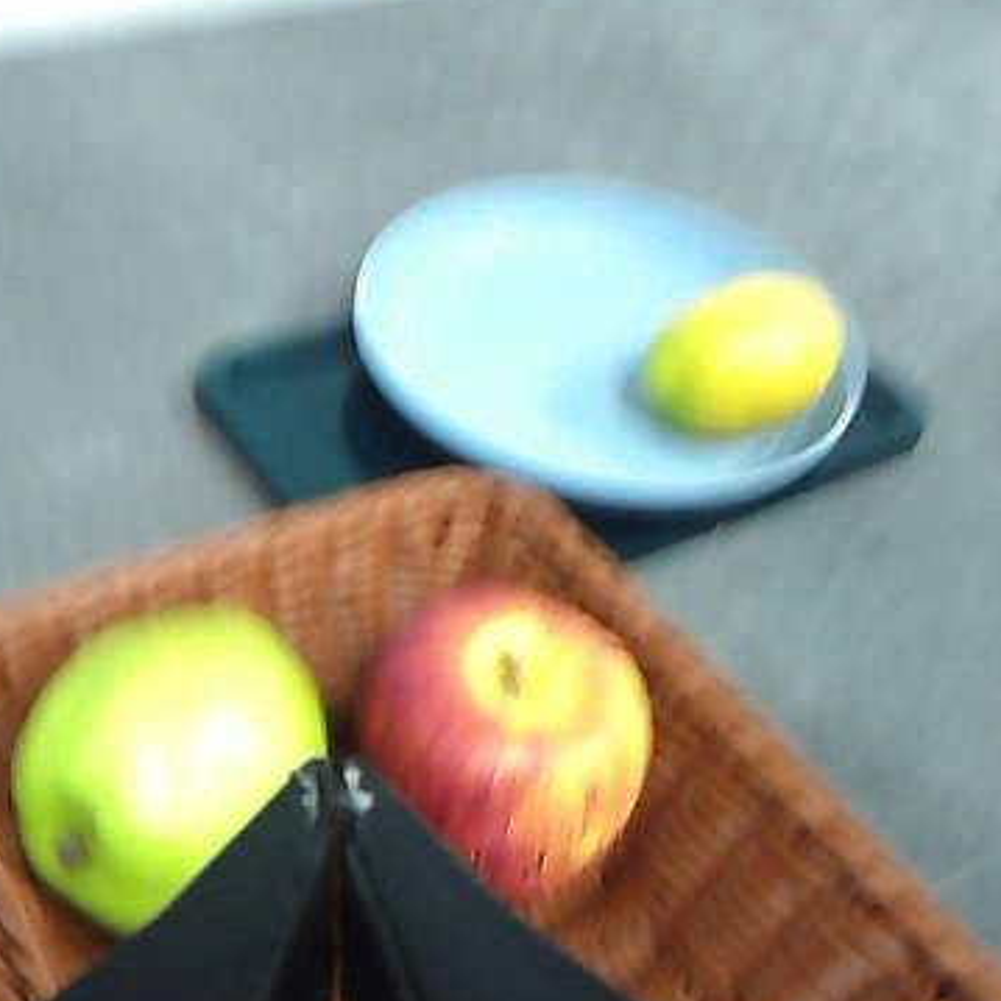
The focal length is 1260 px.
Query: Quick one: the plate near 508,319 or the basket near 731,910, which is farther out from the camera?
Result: The plate
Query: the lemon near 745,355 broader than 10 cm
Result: Nope
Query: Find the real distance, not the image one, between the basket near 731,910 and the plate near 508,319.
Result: 30.8 cm
